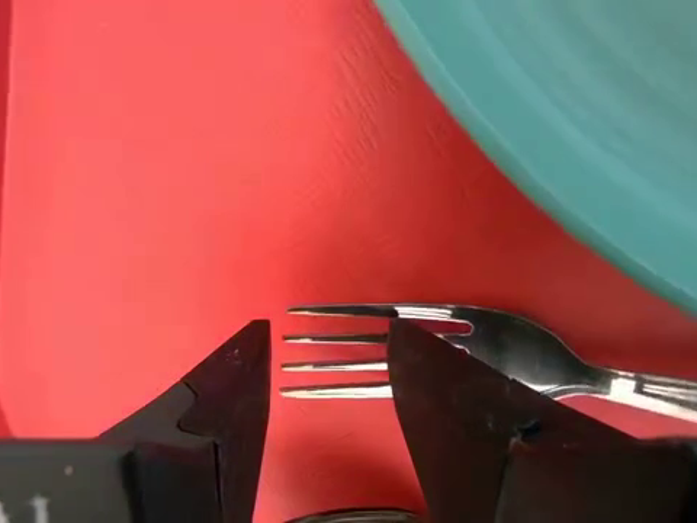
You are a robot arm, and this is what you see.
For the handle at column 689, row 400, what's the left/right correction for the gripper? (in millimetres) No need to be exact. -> 76 millimetres right
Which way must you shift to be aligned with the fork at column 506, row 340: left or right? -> right
